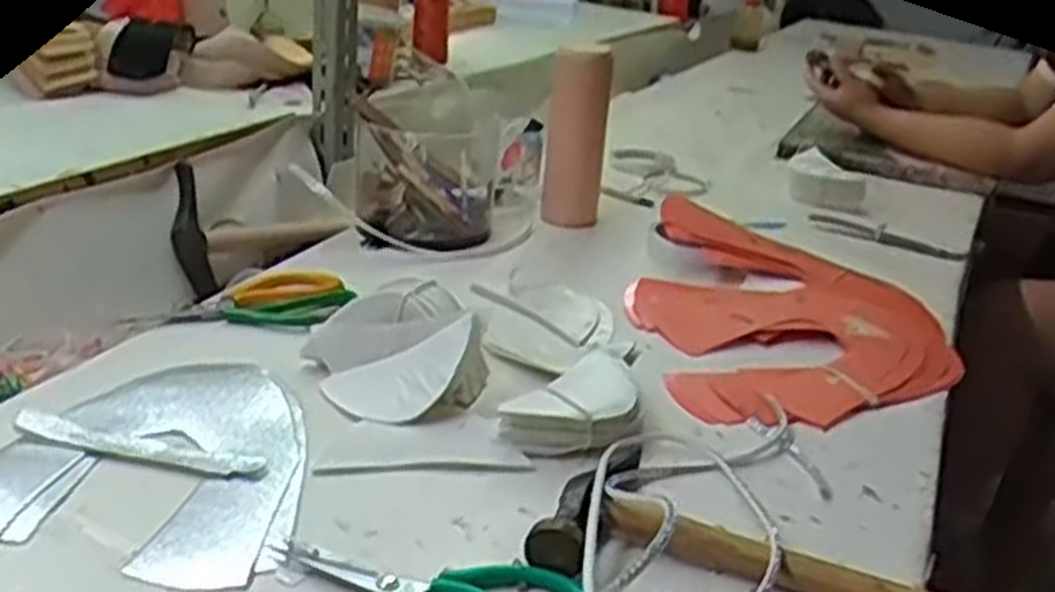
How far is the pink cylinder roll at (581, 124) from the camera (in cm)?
110.9
